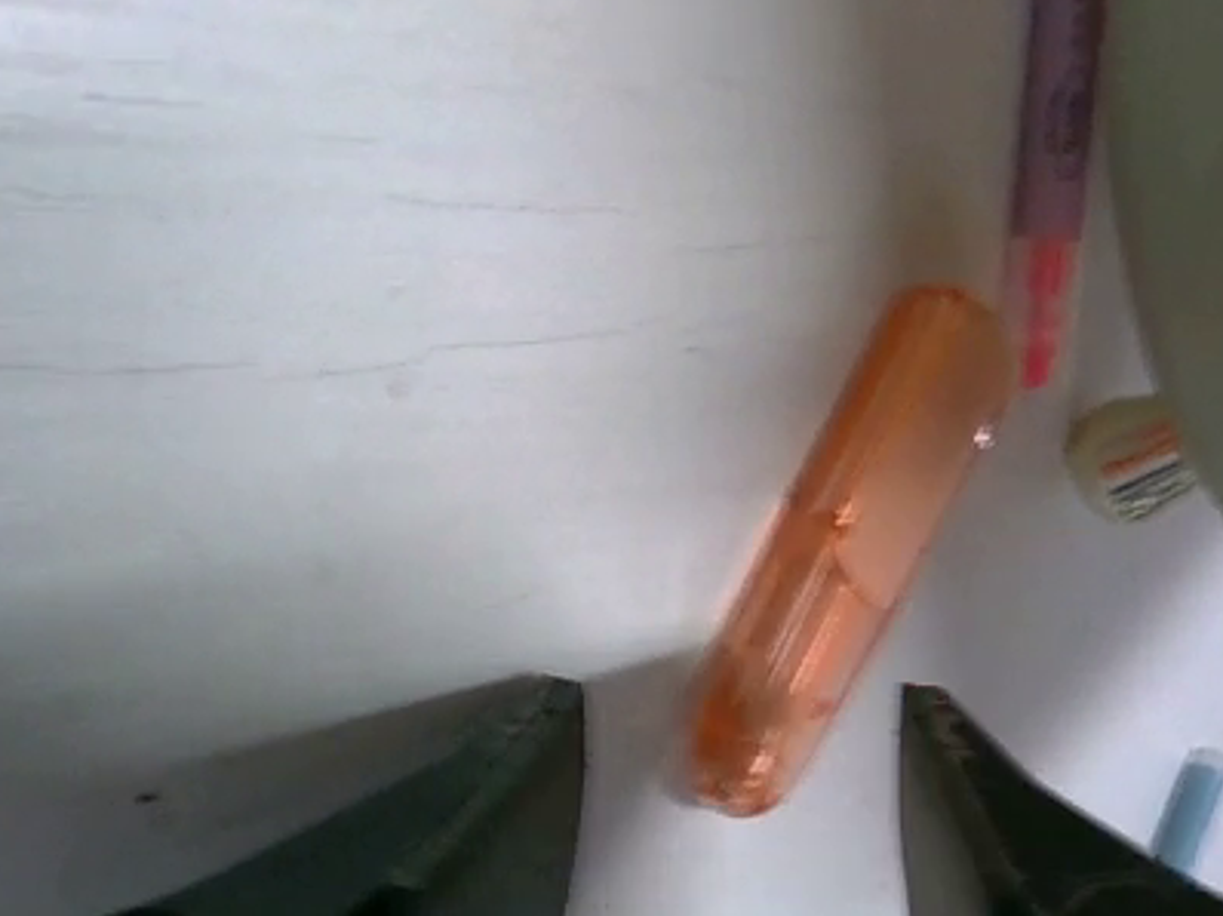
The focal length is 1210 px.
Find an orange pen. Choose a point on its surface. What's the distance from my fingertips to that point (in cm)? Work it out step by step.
Where the fingertips would meet: at (735, 707), depth ≈ 14.9 cm
Orange pen: at (920, 404), depth ≈ 18.2 cm
Ahead = object depth - fingertip depth = 18.2 - 14.9 = 3.3 cm
Right of the fingertips ≈ 2.7 cm
Down from the fingertips ≈ -4.2 cm
Straight-line distance = √(ahead² + right² + down²) = √(3.3² + 2.7² + (-4.2)²) = 6.0 cm
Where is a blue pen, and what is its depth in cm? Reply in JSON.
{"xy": [1203, 782], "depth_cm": 35.0}
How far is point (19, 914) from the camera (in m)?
0.106
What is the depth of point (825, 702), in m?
0.179
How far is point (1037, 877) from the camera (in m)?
0.085
